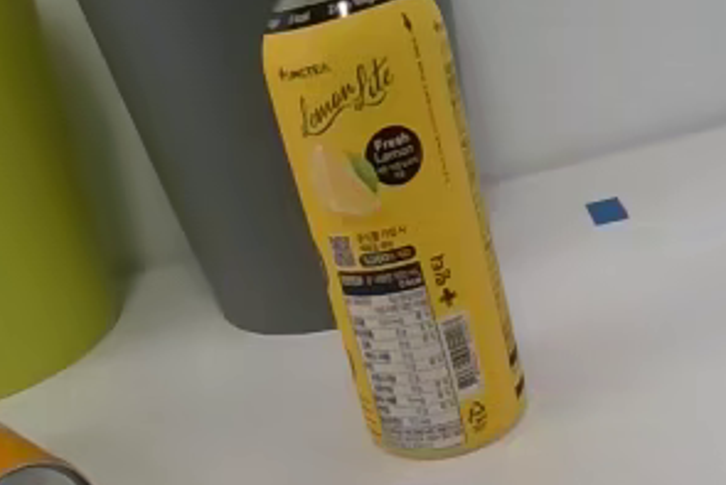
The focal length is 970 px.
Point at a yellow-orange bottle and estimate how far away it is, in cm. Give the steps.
Location: (365, 89)
Endpoints: (297, 183), (469, 140)
Size in the image = √((469 - 297)² + (183 - 140)²) = 177 px
True size ≈ 6.0 cm
Depth = focal length · true size / size in the image = 970 · 6.0 / 177 = 32.9 cm
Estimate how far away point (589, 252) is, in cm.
50.5
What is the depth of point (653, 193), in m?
0.555
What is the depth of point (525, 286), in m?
0.483
